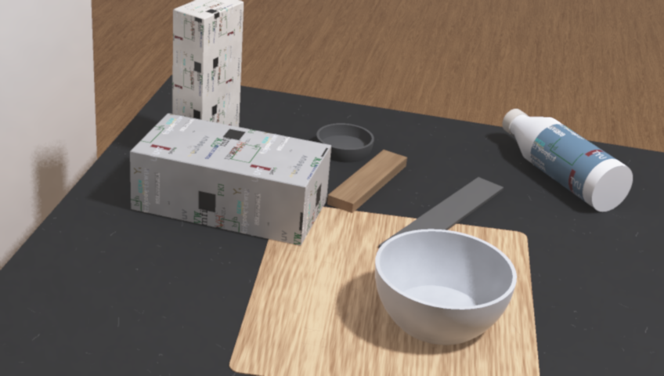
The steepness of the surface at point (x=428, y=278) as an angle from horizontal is 55 degrees.
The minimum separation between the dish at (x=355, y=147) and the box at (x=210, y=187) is 4in.
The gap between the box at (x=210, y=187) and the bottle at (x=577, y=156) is 10in.
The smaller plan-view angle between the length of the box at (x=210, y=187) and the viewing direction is 77 degrees.
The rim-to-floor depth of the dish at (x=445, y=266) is 2in.
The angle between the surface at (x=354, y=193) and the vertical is 90 degrees.
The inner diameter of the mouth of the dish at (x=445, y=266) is 5in.
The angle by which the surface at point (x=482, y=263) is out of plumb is 13 degrees.
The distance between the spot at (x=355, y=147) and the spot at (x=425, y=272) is 11in.
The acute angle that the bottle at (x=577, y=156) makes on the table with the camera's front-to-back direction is 31 degrees.
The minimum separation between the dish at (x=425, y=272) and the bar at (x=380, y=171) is 5in.
